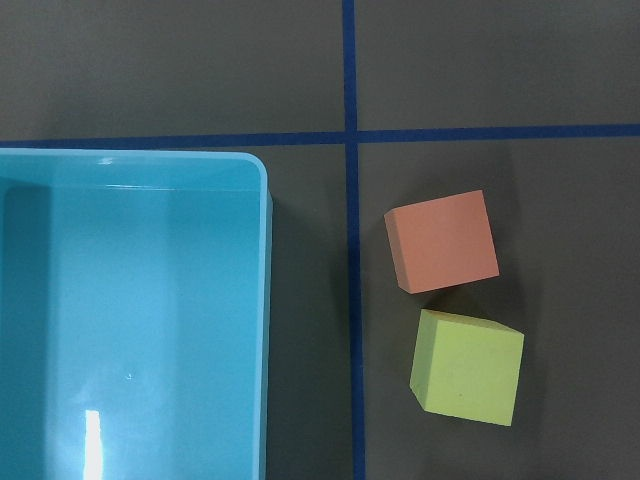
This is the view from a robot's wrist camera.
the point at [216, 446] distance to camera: 0.380 m
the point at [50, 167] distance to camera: 0.313 m
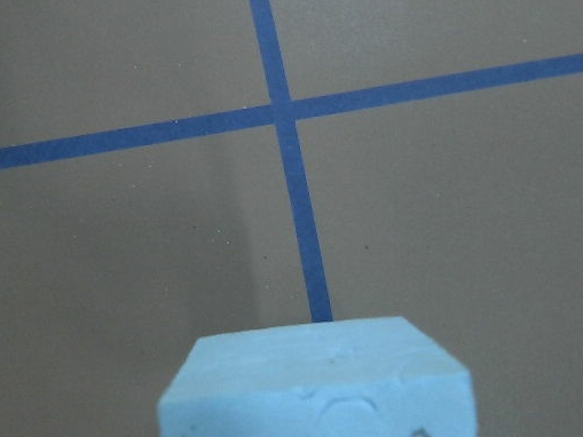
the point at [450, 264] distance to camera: 0.256 m
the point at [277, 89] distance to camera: 0.256 m
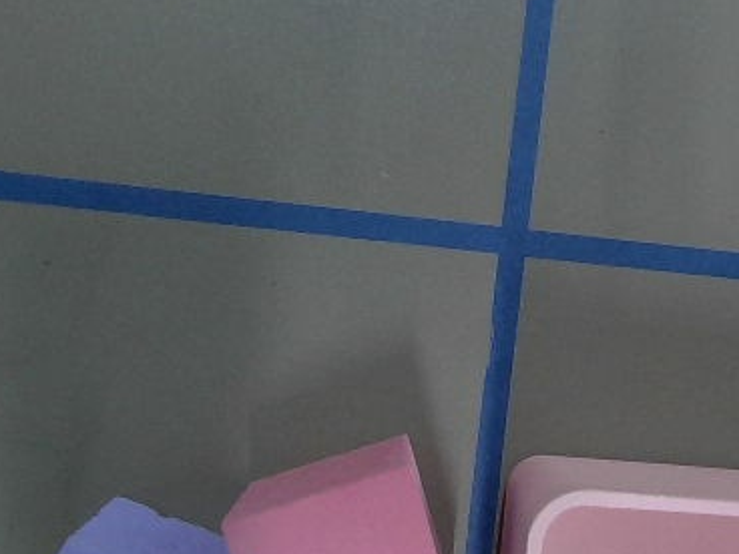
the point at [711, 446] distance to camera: 0.333 m
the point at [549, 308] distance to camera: 0.334 m
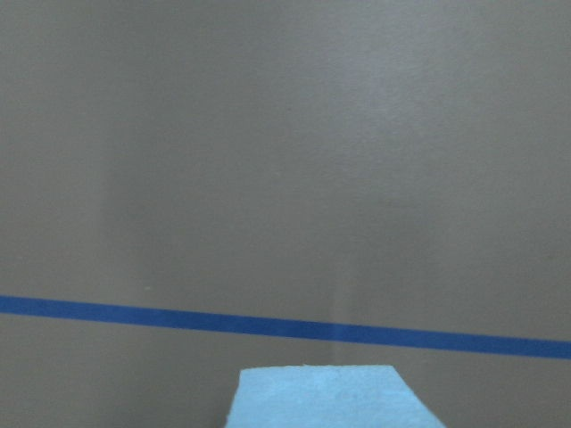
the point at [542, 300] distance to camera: 0.230 m
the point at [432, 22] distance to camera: 0.248 m
